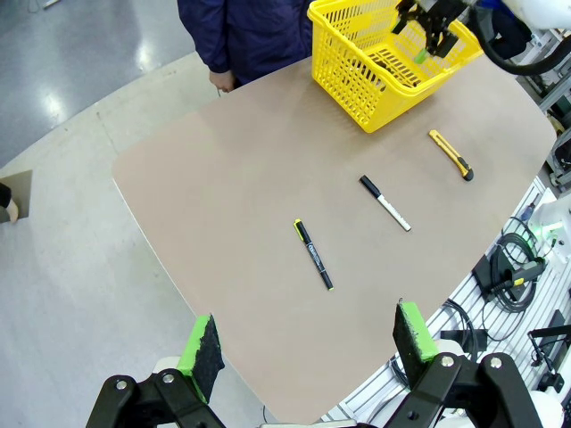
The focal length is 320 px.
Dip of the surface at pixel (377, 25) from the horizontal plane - 83°
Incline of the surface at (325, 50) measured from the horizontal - 80°
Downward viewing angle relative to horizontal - 69°
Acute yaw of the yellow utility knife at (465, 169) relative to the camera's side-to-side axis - 53°
